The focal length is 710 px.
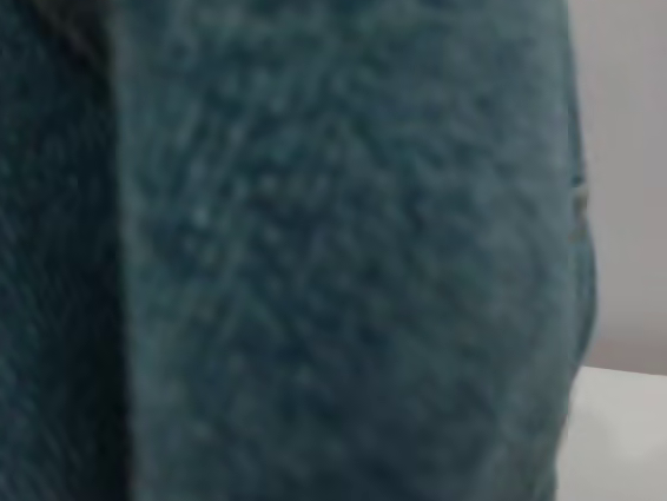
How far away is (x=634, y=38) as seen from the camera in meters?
0.303

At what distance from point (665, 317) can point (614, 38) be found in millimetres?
141

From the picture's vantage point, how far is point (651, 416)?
0.318 metres

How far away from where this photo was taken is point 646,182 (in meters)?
0.328

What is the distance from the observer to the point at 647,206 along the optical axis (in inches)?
13.12

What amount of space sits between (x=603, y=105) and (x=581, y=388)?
0.136 m

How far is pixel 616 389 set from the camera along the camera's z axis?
0.343 metres

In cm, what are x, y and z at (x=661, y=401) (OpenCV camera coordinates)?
(15.0, 6.9, 32.6)

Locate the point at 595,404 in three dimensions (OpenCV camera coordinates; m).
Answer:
(0.123, 0.072, 0.335)

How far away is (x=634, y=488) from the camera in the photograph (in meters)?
0.280

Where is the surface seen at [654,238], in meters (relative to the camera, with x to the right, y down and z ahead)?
(0.153, -0.006, 0.339)

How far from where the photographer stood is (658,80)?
30.5 cm

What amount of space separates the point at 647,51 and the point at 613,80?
0.019 m

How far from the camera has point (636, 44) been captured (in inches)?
11.94

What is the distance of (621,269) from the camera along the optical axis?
0.356m
